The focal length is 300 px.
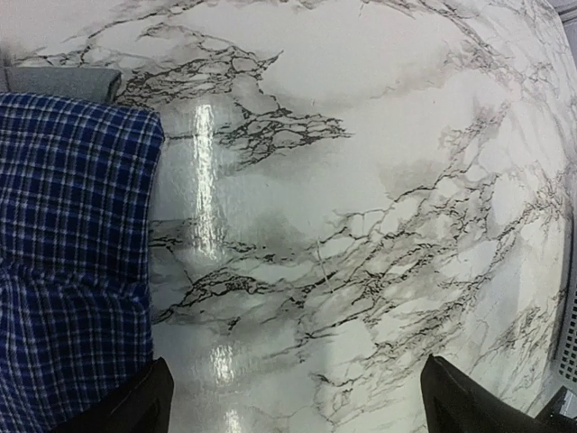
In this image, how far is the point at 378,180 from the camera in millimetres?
165

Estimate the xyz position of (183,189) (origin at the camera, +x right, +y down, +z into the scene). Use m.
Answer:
(-0.049, -0.014, 0.128)

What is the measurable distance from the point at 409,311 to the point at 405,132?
0.367 ft

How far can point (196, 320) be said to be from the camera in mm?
131

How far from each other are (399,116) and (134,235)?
0.520ft

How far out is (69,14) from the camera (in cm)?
10.0

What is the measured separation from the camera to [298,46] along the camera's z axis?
0.15 meters

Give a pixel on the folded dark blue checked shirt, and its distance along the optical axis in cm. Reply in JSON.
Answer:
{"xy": [68, 262], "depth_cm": 7.0}

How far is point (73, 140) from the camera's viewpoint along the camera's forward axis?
0.226 ft

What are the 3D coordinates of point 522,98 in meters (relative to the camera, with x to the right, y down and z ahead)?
(0.237, -0.129, 0.237)

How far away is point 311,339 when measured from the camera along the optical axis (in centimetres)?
15.3

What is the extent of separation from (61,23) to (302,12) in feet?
0.43

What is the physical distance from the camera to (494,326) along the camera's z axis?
0.22 meters

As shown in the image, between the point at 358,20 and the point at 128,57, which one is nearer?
the point at 128,57

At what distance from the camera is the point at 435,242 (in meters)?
0.18

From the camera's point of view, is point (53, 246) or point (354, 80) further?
point (354, 80)

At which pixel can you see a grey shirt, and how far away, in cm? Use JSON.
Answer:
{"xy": [63, 83], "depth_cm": 9.5}

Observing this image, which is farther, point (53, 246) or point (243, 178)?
point (243, 178)

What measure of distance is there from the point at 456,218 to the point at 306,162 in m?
0.12
